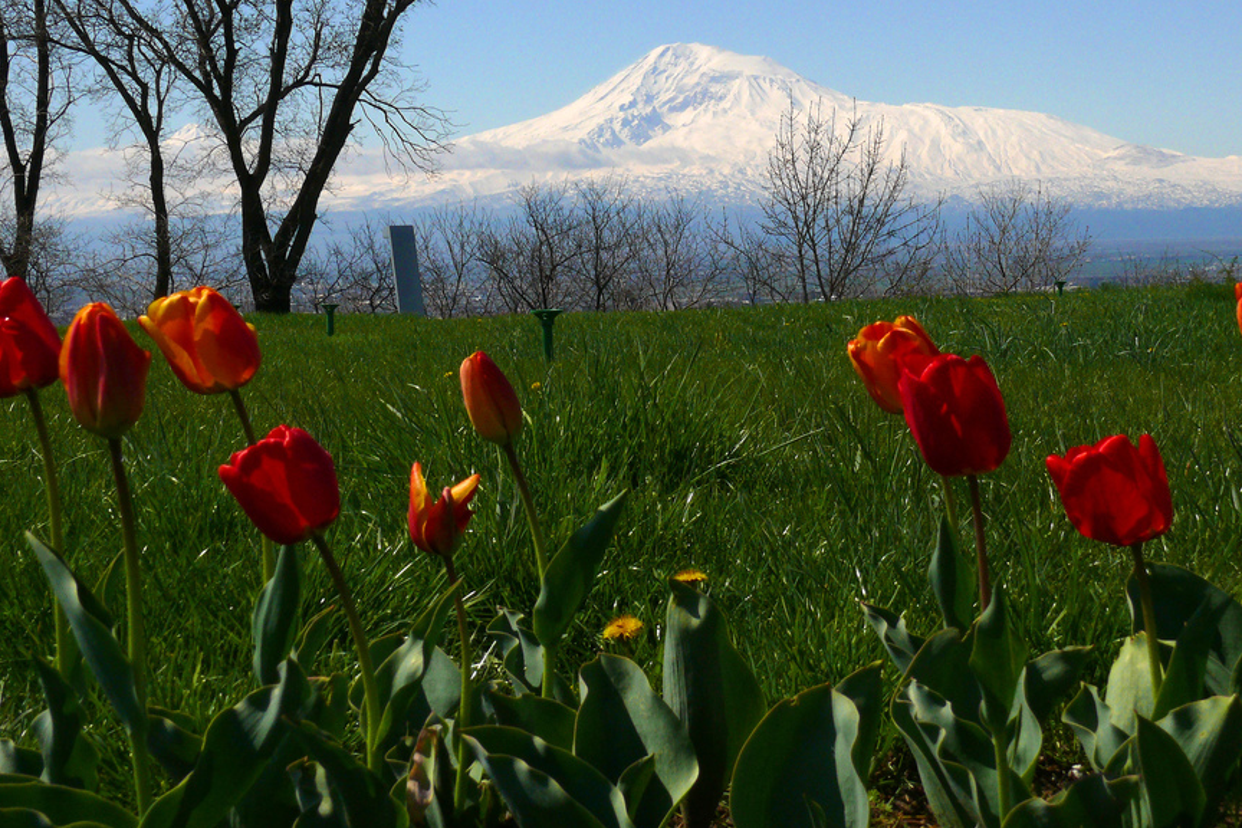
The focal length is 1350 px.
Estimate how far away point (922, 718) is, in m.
0.697
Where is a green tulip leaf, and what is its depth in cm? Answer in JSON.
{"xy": [707, 697], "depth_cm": 74.6}
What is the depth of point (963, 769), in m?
0.690
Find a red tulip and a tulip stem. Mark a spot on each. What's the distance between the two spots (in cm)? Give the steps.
Red tulip: pixel (102, 371), depth ≈ 62.1 cm
Tulip stem: pixel (134, 623), depth ≈ 63.6 cm
Difference in the image plane ≈ 11.9 cm
Depth difference = 63.6 - 62.1 = 1.5 cm
Straight-line distance = sqrt(difference in the image plane^2 + depth difference^2) = sqrt(11.9^2 + 1.5^2) = 12.0 cm
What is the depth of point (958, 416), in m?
0.664
